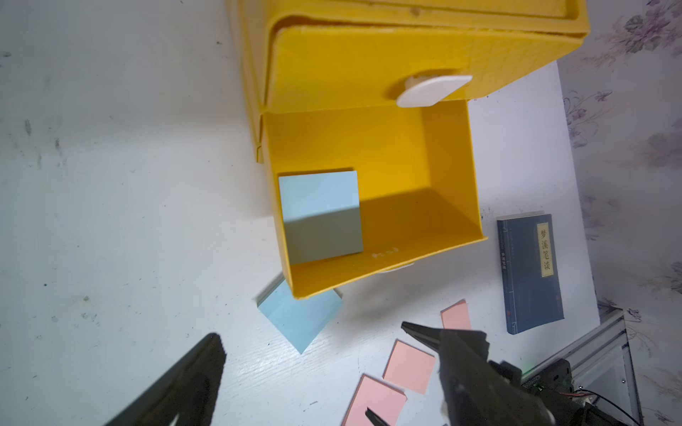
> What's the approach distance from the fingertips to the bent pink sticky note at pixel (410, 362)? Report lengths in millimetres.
Depth-wise, along the approach, the bent pink sticky note at pixel (410, 362) lies in front of the fingers by 156 mm.
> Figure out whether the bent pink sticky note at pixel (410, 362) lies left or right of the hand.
The lateral correction needed for the bent pink sticky note at pixel (410, 362) is to the right.
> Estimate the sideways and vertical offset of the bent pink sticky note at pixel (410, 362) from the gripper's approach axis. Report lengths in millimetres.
To center the bent pink sticky note at pixel (410, 362) on the tool axis, the gripper moves 108 mm to the right and 257 mm down.
